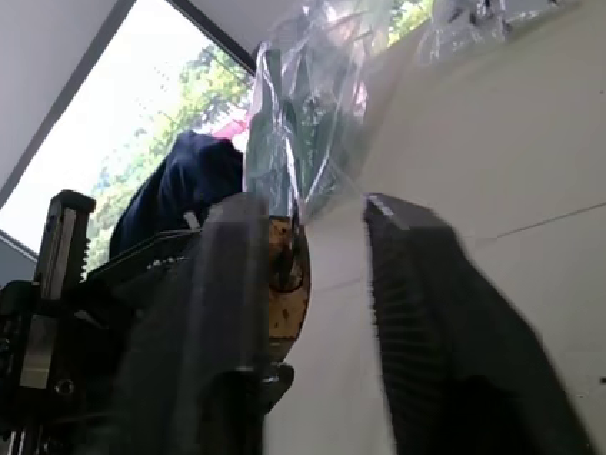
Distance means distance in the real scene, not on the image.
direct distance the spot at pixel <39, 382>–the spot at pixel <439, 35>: 42.6 centimeters
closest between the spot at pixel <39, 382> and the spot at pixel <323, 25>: the spot at pixel <39, 382>
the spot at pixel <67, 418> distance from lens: 15.2 centimeters
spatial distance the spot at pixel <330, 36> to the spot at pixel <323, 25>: 1.8 centimeters
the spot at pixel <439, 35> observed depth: 47.3 centimeters
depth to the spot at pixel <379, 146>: 50.0 centimeters
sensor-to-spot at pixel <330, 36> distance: 54.0 centimeters
